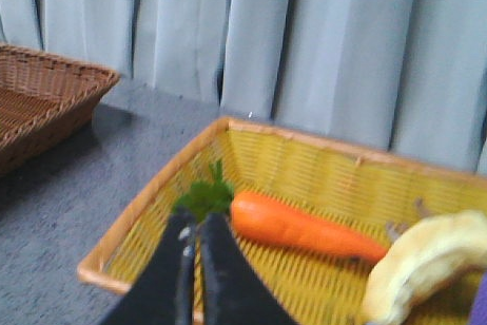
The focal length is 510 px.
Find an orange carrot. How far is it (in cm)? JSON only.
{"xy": [263, 220], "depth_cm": 45.2}
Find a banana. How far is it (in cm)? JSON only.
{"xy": [446, 246], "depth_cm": 38.1}
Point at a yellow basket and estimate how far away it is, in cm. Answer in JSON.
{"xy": [362, 188], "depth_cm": 51.5}
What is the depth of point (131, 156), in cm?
60.9
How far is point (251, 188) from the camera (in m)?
0.547
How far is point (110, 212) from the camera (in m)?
0.506
